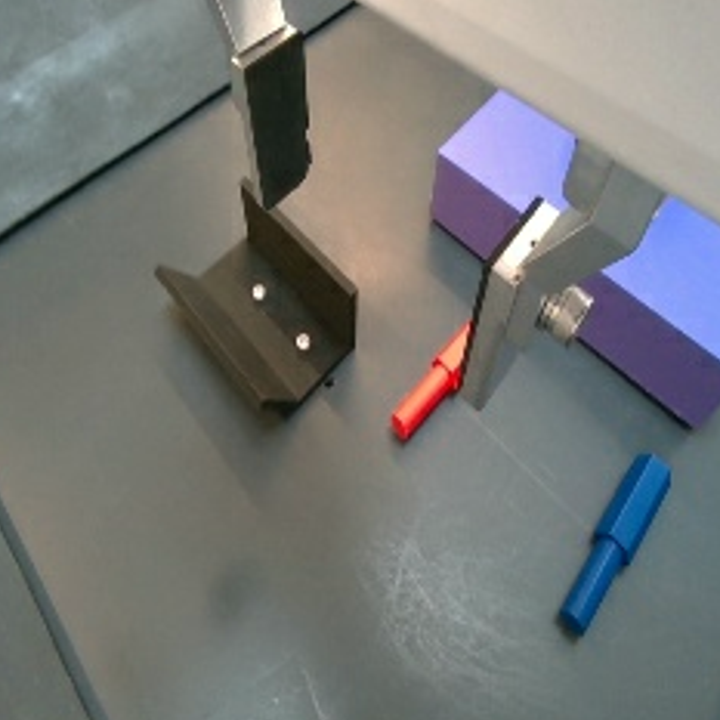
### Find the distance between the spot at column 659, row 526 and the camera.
Close to 30.6 cm.

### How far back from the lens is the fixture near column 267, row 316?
It's about 36.0 cm away.

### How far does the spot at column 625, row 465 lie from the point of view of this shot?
The camera is 32.3 cm from the spot at column 625, row 465.

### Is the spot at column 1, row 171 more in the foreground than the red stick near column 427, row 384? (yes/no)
No.

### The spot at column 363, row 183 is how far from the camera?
Somewhere near 43.8 cm.

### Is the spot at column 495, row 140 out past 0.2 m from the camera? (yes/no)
Yes.

